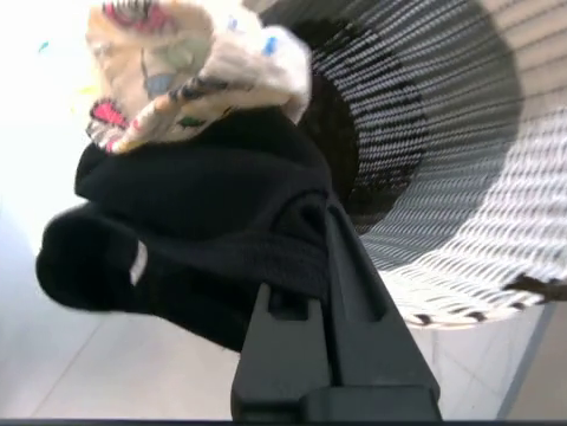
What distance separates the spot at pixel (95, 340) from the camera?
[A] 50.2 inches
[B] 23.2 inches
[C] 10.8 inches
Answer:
B
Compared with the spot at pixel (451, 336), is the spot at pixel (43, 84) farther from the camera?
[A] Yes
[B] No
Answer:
B
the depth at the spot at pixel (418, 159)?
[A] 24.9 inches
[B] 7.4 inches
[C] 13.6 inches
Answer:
A
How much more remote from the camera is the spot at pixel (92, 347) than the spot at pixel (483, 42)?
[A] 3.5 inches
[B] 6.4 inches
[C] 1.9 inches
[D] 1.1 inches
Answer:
A
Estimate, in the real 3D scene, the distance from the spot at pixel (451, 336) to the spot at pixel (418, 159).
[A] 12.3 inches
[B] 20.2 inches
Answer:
B
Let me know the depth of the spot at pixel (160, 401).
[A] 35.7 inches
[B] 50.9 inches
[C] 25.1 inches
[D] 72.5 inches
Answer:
C
